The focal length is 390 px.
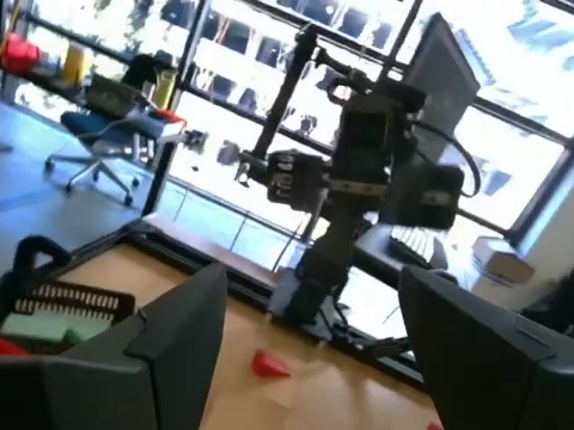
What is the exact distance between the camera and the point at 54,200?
259.3 cm

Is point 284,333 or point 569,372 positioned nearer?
point 569,372

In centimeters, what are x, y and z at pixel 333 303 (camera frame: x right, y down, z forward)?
(9.4, 18.4, 80.0)

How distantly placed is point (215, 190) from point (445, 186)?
3.278 m

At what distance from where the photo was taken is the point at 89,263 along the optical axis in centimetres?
63.3

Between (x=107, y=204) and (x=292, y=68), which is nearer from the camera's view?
(x=292, y=68)

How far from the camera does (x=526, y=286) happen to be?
10.530ft

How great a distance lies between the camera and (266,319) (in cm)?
71.0

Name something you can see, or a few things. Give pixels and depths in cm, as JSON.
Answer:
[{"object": "red block", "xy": [272, 363], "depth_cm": 58.0}]

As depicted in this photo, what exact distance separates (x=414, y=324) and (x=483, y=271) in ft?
11.945

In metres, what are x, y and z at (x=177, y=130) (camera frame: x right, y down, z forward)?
(-0.609, -0.468, 2.130)

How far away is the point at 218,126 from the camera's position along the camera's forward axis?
3.427 meters

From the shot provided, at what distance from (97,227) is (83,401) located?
2.758 m

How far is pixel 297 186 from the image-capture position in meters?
0.408

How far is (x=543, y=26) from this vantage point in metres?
2.994

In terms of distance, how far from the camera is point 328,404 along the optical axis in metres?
0.578

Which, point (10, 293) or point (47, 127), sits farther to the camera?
point (47, 127)

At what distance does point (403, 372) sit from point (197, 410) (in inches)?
28.07
